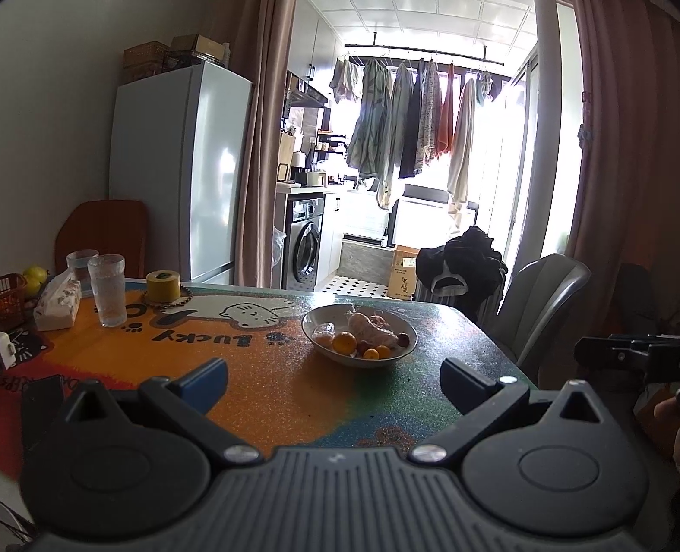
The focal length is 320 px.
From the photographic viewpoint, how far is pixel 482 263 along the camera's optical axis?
1379 millimetres

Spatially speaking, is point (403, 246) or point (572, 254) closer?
point (572, 254)

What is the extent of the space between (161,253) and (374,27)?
2350 millimetres

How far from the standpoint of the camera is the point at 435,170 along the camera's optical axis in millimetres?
2585

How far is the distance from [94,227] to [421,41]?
2.679 m

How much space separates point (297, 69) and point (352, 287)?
6.399 ft

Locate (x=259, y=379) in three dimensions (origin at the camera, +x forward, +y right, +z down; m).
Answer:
(0.441, -0.118, 0.151)

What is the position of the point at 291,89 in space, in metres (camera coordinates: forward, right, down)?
(1.718, -0.293, -1.146)

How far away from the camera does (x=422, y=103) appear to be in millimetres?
2039

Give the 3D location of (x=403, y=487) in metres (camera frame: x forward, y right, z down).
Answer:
(0.048, 0.012, 0.038)

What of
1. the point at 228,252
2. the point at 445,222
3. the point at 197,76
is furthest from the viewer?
the point at 445,222

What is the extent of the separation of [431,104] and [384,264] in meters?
1.572

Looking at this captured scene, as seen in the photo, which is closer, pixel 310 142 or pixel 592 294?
pixel 592 294

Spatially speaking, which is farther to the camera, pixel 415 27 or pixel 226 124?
pixel 415 27

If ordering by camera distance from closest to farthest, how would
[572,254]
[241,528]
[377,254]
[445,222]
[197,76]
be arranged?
[241,528] → [197,76] → [572,254] → [445,222] → [377,254]

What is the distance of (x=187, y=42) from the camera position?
921 millimetres

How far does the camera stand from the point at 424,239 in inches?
118.52

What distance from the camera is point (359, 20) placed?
1937mm

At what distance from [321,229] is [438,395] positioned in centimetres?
212.3

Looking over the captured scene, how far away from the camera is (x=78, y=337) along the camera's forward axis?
43.0cm

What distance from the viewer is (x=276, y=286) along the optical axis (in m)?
1.963

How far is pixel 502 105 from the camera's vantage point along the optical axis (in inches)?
79.83

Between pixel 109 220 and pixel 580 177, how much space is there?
1911mm
